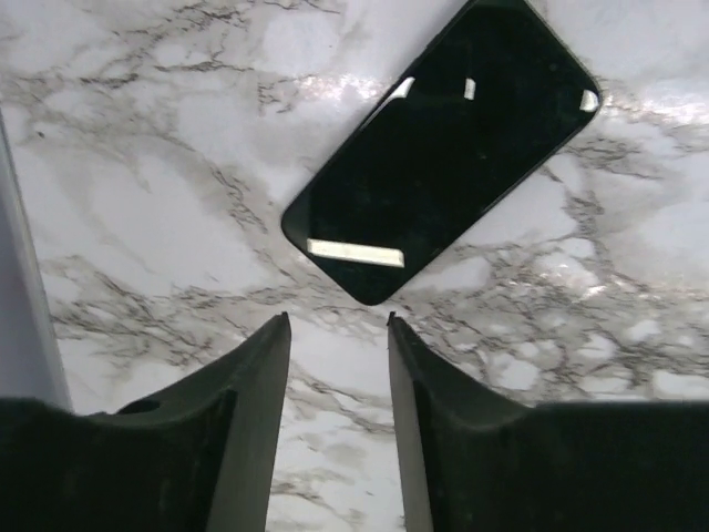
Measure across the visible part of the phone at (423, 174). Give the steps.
Real size: about 14.7 cm
Endpoints: (330, 277), (553, 33)
Apparent size = sqrt((553 - 330)^2 + (277 - 33)^2) = 331 px
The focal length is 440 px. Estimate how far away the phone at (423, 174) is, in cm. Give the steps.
Depth = focal length * real size / apparent size = 440 * 14.7 / 331 = 19.5 cm
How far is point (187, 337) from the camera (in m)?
0.268
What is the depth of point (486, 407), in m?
0.074
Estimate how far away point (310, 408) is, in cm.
27.9
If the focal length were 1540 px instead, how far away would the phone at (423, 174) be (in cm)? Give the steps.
Depth = focal length * real size / apparent size = 1540 * 14.7 / 331 = 68.4 cm
